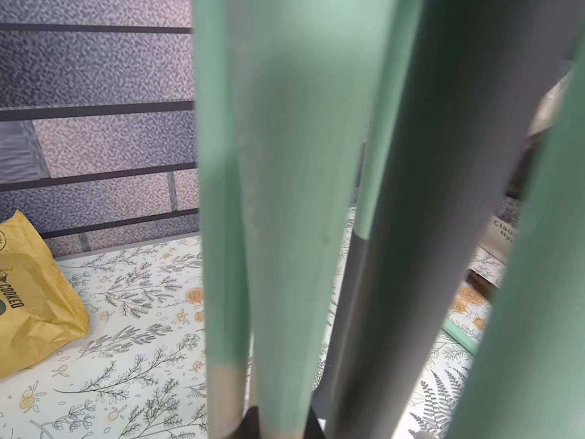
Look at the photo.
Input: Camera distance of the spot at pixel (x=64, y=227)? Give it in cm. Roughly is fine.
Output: I'd estimate 51 cm.
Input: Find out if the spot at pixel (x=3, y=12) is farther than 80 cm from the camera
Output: No.
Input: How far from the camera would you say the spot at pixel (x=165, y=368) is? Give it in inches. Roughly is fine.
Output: 15 in, roughly.
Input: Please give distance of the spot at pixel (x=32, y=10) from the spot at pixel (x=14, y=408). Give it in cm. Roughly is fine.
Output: They're about 41 cm apart.
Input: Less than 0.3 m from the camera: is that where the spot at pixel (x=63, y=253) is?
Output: No.
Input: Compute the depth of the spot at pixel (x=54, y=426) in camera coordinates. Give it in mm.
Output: Close to 309 mm.
